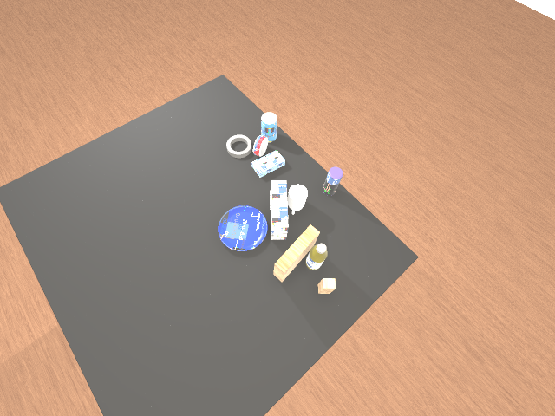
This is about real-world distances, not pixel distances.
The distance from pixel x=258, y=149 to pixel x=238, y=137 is 5.5 in.
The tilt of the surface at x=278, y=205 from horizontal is 0 degrees.
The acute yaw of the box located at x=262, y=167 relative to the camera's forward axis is 53 degrees.
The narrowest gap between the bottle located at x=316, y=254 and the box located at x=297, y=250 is 0.4 in.
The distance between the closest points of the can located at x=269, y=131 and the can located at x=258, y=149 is 0.6 in.
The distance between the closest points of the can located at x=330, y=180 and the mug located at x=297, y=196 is 3.5 in.
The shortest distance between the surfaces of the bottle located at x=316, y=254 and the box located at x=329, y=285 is 2.0 in.
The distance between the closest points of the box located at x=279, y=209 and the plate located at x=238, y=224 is 0.5 in.
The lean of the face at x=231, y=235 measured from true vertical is 89 degrees.
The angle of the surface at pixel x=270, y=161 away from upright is 89 degrees.
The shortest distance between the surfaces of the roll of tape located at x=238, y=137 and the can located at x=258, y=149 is 0.9 in.
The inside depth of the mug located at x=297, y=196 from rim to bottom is 3.2 in.
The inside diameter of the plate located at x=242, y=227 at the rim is 7.1 in.
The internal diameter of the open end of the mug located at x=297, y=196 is 2.7 in.
